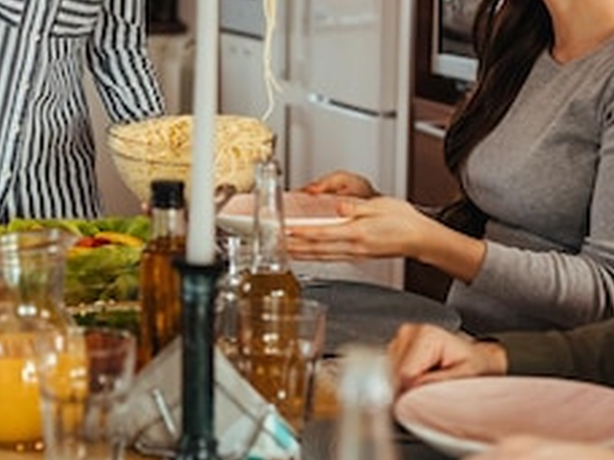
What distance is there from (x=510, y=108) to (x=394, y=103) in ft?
7.38

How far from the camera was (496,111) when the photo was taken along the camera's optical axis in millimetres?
2399

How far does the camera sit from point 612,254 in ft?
6.79

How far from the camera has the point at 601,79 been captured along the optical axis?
2.14 m

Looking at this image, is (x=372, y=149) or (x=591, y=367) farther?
(x=372, y=149)

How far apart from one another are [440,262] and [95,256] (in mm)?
499

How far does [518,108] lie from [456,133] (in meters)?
0.17

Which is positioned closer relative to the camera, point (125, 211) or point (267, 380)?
point (267, 380)

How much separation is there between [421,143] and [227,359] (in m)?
2.86

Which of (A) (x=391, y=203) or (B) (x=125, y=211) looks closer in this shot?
(A) (x=391, y=203)

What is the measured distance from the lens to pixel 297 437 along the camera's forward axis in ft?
4.59

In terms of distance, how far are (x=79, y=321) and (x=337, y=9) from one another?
335cm

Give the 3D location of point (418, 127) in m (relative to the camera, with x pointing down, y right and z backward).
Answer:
(-0.28, 0.30, -4.29)

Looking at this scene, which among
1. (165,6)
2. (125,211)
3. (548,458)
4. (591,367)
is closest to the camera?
(548,458)

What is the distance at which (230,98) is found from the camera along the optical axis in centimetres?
652

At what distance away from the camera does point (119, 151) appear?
2052mm

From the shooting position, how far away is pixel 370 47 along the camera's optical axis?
15.3ft

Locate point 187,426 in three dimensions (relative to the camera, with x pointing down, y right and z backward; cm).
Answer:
(16, -10, -127)

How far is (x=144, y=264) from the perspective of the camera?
1516 millimetres

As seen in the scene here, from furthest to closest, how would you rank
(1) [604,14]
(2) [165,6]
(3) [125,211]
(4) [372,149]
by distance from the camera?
(2) [165,6] → (3) [125,211] → (4) [372,149] → (1) [604,14]

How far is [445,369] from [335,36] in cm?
344

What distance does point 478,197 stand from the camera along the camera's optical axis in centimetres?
231

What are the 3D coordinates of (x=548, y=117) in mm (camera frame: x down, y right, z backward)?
(-160, 338, -2218)
